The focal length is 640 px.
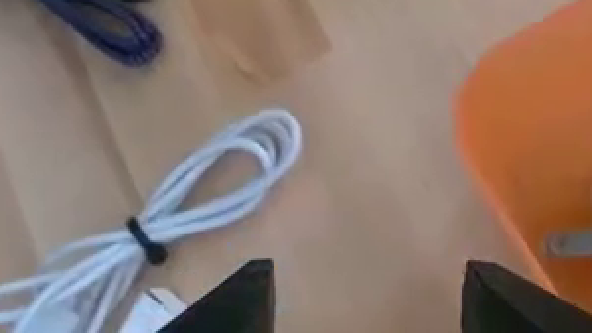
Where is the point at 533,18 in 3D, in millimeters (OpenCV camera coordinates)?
(76, -47, 203)

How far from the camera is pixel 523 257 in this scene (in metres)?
0.190

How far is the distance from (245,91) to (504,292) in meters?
0.153

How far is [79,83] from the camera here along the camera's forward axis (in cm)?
24.9

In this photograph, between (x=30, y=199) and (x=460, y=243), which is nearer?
(x=460, y=243)

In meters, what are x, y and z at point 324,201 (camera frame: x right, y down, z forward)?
(0.010, 0.012, 0.212)

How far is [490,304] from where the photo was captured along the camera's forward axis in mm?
90

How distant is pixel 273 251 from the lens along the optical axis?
21.3cm

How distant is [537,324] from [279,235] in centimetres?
14.0

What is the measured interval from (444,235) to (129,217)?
0.111 metres

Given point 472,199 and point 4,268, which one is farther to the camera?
point 4,268

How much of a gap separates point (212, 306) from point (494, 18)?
6.22 inches

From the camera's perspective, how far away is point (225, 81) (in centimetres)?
23.1

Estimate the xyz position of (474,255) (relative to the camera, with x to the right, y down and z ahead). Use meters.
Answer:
(0.055, 0.027, 0.195)

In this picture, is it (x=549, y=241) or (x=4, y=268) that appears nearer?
(x=549, y=241)

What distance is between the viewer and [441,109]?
0.677 ft

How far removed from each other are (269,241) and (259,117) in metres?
0.042

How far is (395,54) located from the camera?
8.45 inches

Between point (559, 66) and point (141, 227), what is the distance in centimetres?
14.2

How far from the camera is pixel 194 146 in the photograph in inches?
9.03

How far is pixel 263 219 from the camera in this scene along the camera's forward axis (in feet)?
0.710
